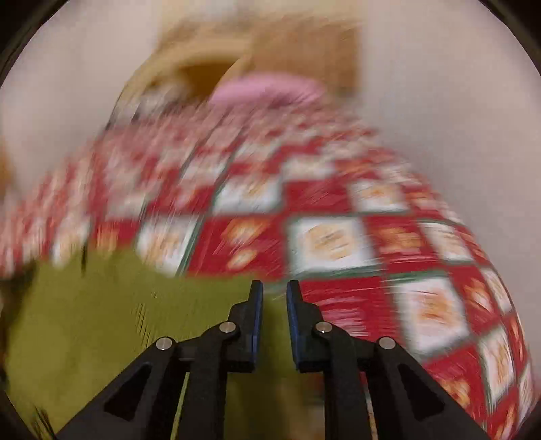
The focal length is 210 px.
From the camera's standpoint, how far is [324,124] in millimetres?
535

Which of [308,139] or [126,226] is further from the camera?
[308,139]

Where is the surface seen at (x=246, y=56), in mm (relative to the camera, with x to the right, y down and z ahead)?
(-152, -1035, 899)

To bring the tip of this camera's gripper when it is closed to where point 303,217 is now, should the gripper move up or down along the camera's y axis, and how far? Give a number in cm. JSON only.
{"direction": "up", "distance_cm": 5.3}

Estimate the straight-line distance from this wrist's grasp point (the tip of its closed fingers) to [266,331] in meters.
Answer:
0.032

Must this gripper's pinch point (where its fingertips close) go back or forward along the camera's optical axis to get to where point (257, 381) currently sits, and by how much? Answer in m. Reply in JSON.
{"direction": "back", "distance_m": 0.025}

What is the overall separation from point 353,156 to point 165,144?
405 mm

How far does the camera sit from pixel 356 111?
1140mm

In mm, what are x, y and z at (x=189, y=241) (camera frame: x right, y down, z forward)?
(-85, 9, 204)

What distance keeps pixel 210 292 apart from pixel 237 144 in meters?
0.311

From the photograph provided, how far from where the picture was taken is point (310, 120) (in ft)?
1.833

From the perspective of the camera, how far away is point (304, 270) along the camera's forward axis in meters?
0.179

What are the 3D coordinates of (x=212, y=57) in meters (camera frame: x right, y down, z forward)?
(-0.365, -1.062, 0.897)

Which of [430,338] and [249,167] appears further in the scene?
[249,167]

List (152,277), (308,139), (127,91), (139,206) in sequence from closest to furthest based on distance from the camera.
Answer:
1. (152,277)
2. (139,206)
3. (308,139)
4. (127,91)

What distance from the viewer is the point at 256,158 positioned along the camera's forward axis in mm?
327

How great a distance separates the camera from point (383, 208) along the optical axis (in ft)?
0.819

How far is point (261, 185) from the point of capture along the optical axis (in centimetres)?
27.4

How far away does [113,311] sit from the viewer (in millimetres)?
134

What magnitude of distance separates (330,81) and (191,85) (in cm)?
87.1

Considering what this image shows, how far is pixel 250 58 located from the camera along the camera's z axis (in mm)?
909

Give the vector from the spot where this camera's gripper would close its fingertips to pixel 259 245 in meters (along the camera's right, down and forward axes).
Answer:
(-0.013, -0.024, 0.072)

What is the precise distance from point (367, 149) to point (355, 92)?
104.7 cm

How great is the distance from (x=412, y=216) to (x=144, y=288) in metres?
0.324

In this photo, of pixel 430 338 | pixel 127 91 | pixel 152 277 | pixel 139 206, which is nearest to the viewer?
pixel 430 338

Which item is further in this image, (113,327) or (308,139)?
(308,139)

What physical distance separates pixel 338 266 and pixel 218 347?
0.143 metres
